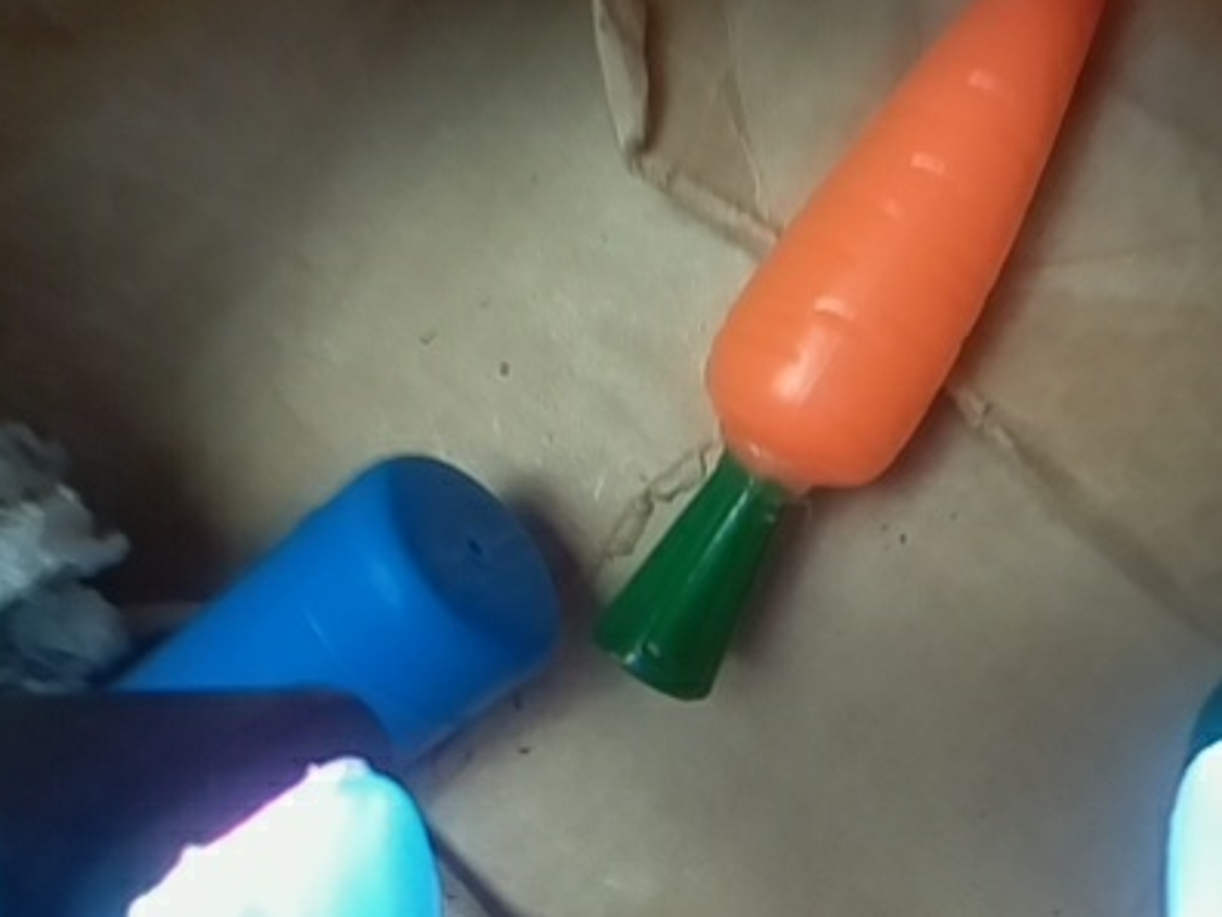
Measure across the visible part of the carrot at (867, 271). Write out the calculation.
Actual size ≈ 2.7 cm
Opposite edges: (792, 226), (969, 332)
Apparent size = √((969 − 792)² + (332 − 226)²) = 206 px
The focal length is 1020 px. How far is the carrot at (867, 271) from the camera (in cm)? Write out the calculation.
Depth = focal length × actual size ÷ apparent size = 1020 × 2.7 ÷ 206 = 13.4 cm
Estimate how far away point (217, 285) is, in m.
0.160
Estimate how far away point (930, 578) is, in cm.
15.1
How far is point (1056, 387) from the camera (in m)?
0.150
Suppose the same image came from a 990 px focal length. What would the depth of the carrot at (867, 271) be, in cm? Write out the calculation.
Depth = focal length × actual size ÷ apparent size = 990 × 2.7 ÷ 206 = 13.0 cm
